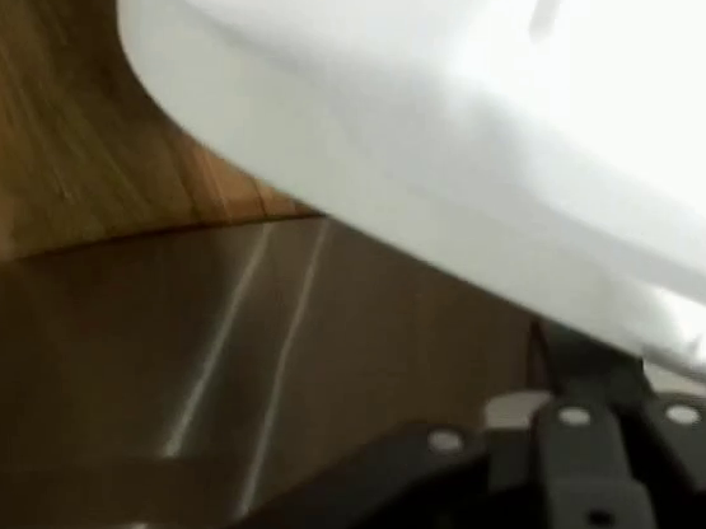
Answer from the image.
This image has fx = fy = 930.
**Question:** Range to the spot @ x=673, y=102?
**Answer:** About 0.224 metres

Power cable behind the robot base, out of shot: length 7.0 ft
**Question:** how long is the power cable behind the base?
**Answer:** 7.0 ft

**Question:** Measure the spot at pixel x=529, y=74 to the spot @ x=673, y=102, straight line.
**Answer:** About 0.038 metres

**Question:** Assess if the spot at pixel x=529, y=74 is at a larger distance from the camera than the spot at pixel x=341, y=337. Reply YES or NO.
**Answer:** NO

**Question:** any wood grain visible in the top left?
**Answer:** Yes, there's a brown wood-grain surface there.

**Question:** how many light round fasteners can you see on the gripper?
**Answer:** three

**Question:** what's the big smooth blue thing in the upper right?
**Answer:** It's white, not blue; can't tell what it is.

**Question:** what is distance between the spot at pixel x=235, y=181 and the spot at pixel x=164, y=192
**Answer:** About 0.097 metres

